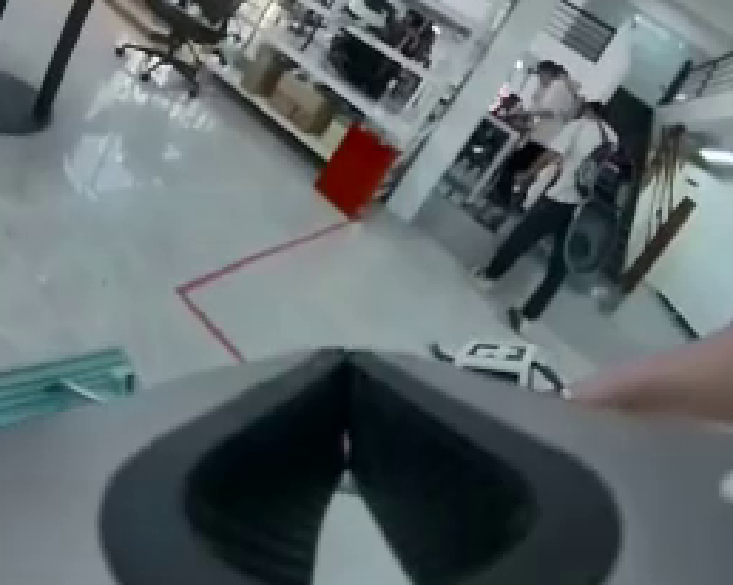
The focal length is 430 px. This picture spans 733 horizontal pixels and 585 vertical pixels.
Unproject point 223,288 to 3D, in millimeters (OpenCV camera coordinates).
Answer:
(-453, -1, 1347)

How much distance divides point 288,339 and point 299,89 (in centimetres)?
176.0

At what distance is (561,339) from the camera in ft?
8.44

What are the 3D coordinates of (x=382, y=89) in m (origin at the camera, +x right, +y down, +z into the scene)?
(0.122, -1.355, 2.665)

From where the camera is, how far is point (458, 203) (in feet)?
9.44

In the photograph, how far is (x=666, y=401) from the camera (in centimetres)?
32.3

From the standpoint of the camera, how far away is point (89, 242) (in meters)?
1.11

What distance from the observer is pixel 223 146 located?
2.07 m

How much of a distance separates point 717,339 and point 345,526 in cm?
92.2

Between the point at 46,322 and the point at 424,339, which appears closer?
the point at 46,322

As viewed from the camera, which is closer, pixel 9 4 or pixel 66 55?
pixel 66 55

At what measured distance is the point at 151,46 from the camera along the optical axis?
239.8 centimetres

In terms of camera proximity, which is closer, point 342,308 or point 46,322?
point 46,322

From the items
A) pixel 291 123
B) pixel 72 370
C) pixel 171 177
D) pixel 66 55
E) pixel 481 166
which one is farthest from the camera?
pixel 481 166

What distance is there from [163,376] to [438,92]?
2.10 m

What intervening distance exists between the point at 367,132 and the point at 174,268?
132.3 centimetres

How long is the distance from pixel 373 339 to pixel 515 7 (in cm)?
210.2

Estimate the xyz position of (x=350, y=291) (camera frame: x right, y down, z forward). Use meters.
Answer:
(-0.063, -0.004, 1.788)

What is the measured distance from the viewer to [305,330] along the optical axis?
144.9 cm

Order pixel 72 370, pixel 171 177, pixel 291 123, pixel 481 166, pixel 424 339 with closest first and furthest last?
1. pixel 72 370
2. pixel 171 177
3. pixel 424 339
4. pixel 291 123
5. pixel 481 166

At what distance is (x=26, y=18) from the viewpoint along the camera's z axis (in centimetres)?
165.0

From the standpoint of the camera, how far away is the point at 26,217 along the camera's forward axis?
3.282ft

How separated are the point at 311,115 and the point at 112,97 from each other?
1186 mm
